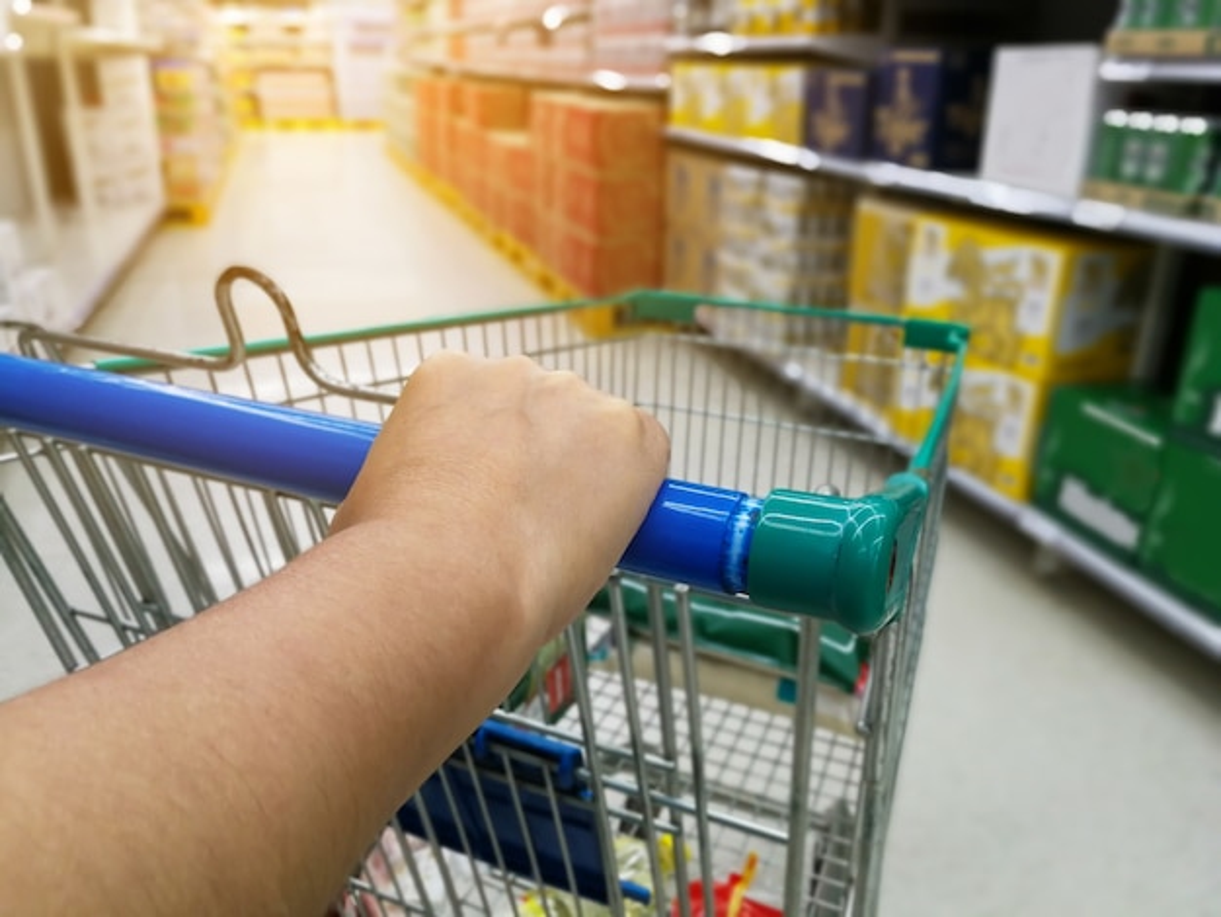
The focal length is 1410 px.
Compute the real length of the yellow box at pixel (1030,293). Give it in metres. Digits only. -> 0.36
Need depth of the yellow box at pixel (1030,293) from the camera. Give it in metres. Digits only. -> 2.15
